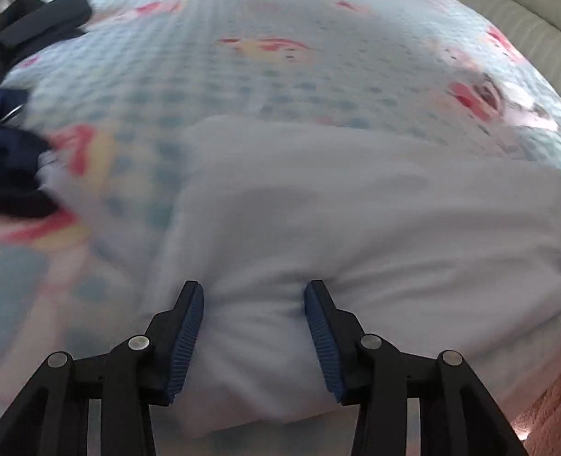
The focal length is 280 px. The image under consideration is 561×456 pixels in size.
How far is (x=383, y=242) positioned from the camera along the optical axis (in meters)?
0.134

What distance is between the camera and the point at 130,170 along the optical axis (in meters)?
0.146

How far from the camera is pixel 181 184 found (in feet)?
0.496

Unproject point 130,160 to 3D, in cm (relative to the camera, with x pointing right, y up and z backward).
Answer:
(-8.9, 4.1, -15.0)

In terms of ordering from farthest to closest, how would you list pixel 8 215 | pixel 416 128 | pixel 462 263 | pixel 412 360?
pixel 416 128 → pixel 462 263 → pixel 8 215 → pixel 412 360

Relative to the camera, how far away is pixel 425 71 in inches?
15.59

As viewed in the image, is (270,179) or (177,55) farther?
(177,55)

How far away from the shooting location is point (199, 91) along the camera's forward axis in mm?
216

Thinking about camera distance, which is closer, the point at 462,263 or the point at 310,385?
the point at 310,385

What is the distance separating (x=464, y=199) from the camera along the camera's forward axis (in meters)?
0.163

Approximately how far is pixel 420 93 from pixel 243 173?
317mm

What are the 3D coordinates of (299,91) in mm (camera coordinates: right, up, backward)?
(20, 127, -244)

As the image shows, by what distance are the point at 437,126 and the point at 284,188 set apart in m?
0.234

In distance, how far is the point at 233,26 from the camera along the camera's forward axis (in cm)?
36.3

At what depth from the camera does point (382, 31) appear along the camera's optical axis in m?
0.524

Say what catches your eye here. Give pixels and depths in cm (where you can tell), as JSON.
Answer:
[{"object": "pale white garment", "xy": [372, 224], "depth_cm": 13.7}, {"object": "blue checked cartoon blanket", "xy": [234, 63], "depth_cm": 26.6}, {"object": "grey padded headboard", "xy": [533, 17]}]

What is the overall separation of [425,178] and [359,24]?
0.570 m

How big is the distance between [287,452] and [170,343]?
0.067m
